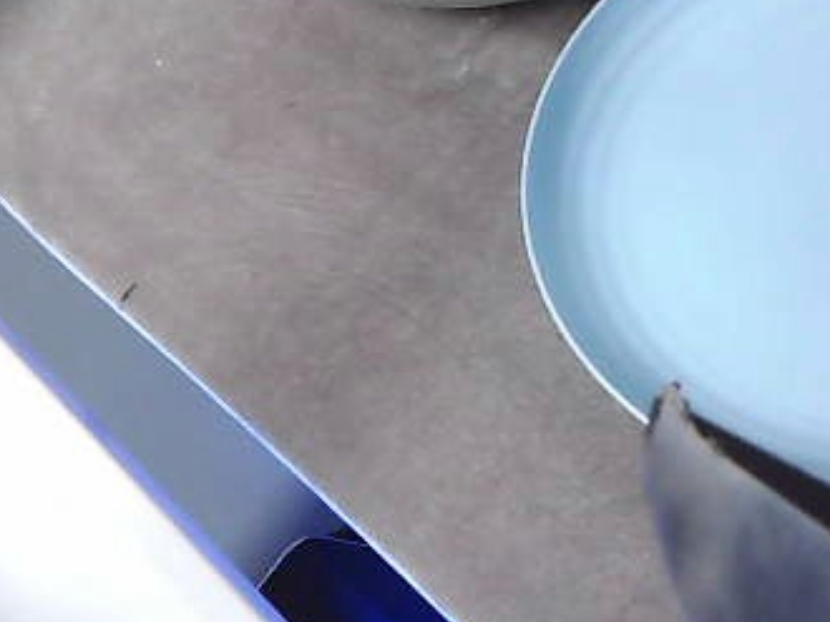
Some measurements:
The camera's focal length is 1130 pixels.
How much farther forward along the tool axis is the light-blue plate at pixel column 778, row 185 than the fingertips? About 21.4 centimetres, forward only.
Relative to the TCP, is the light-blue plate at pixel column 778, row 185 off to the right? yes
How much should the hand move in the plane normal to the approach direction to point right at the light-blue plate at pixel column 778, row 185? The gripper should go 16.2 centimetres right and 4.8 centimetres down.
